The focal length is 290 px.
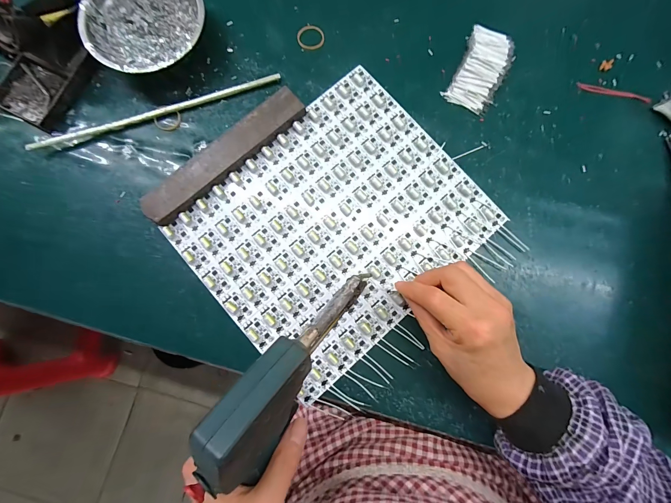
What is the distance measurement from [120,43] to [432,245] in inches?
16.18

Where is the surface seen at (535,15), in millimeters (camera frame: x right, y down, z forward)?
(240, -282, 349)

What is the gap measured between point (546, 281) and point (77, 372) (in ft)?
3.989

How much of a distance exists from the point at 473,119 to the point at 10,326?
1.323 metres

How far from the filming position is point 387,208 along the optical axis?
315mm

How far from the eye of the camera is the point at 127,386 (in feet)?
3.069

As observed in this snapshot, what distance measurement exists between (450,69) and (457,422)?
1.257 ft

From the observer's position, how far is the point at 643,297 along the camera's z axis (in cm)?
31.3

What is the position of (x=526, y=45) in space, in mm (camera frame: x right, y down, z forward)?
(226, -243, 344)

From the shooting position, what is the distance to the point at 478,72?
325mm

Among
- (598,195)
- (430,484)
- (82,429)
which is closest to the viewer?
(430,484)

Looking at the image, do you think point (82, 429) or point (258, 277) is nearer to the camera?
point (258, 277)

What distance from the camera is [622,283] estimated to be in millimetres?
313

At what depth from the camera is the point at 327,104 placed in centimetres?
32.9

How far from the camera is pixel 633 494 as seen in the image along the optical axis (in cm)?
21.3

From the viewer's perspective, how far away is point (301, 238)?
0.309 meters

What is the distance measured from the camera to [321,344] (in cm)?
29.6

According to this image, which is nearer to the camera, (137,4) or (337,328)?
(337,328)

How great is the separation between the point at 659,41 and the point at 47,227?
2.385ft

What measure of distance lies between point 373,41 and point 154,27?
252mm

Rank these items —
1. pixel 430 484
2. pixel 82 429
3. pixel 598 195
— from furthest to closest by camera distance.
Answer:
pixel 82 429, pixel 598 195, pixel 430 484

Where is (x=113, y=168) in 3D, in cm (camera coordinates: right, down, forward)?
(-24.3, -9.1, 31.9)

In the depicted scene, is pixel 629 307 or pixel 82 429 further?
pixel 82 429
